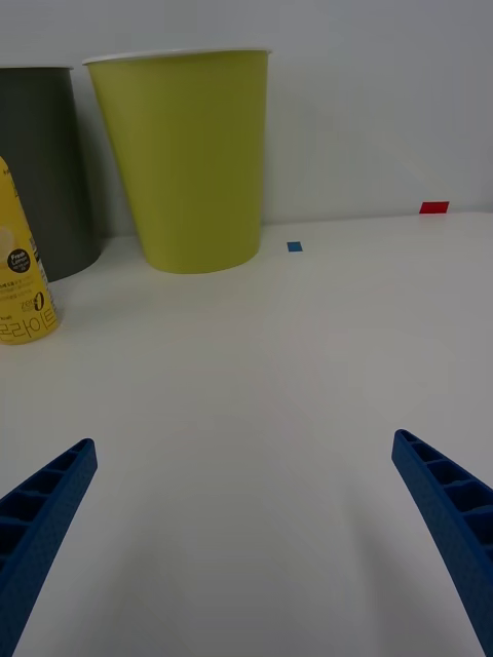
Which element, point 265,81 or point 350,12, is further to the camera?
point 350,12

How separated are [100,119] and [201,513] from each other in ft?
1.787

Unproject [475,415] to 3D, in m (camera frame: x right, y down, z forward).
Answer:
(0.157, 0.059, 0.274)

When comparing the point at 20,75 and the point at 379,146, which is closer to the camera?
the point at 20,75

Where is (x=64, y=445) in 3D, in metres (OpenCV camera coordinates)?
(-0.123, 0.079, 0.273)

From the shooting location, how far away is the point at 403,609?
17.7 cm

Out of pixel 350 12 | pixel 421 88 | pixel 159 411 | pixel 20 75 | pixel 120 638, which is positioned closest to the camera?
pixel 120 638

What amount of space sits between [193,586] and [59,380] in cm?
20.9

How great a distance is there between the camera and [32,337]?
384mm

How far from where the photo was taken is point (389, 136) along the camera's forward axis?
0.588 meters

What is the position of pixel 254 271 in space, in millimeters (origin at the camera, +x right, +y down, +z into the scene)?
(11, -72, 499)

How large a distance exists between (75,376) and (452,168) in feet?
2.022

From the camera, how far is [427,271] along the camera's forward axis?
18.62 inches

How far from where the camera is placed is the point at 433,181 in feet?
2.070

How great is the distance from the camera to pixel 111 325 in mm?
405

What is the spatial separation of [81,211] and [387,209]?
466 millimetres

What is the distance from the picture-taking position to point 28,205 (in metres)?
0.457

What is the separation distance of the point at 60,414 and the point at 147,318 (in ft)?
0.464

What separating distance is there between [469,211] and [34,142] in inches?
25.06

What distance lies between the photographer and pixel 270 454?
10.07 inches

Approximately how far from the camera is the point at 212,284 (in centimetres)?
47.4

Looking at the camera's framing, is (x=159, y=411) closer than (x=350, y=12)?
Yes

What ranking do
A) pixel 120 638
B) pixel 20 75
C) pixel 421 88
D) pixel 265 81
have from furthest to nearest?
pixel 421 88, pixel 265 81, pixel 20 75, pixel 120 638
